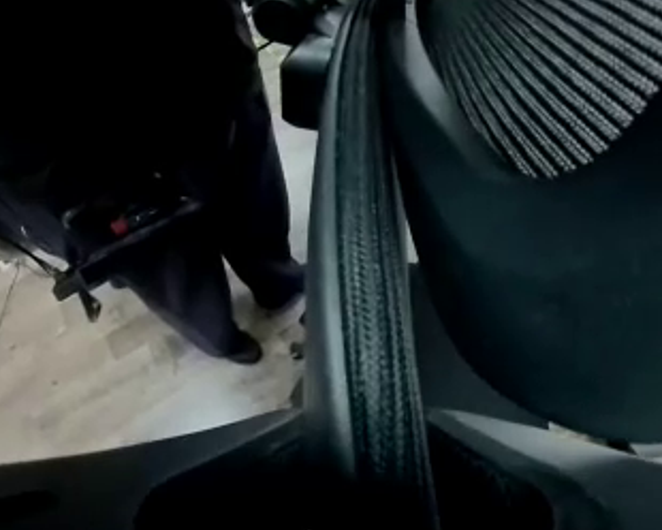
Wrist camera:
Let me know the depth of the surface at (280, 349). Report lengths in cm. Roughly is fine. Approx. 111 cm
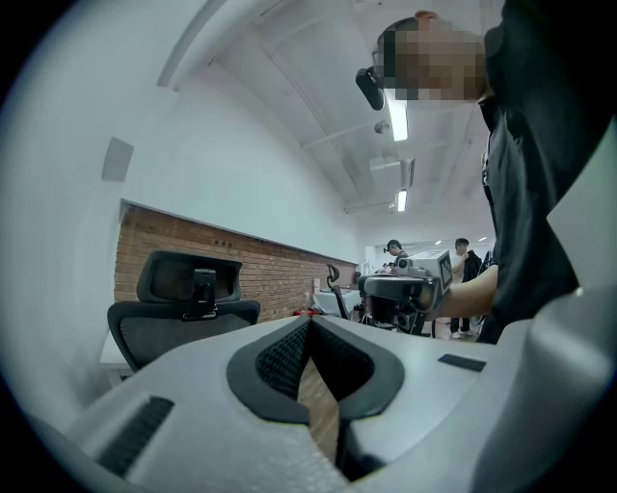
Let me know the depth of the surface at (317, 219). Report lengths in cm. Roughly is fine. Approx. 255 cm
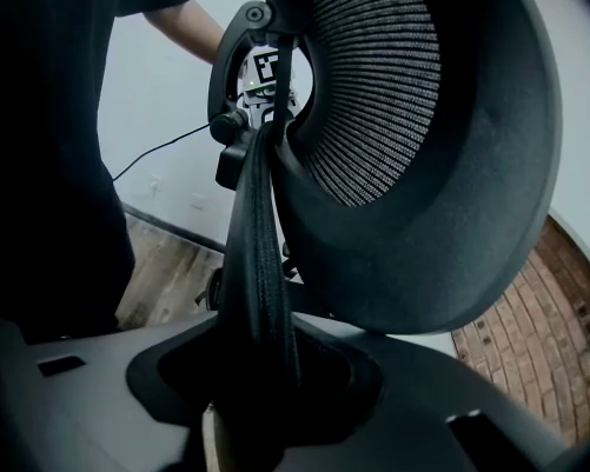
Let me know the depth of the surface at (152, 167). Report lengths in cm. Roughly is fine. Approx. 83 cm
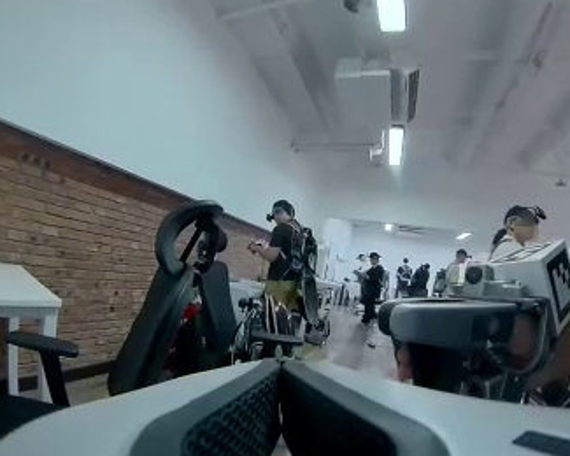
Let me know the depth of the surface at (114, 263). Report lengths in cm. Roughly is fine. Approx. 168 cm
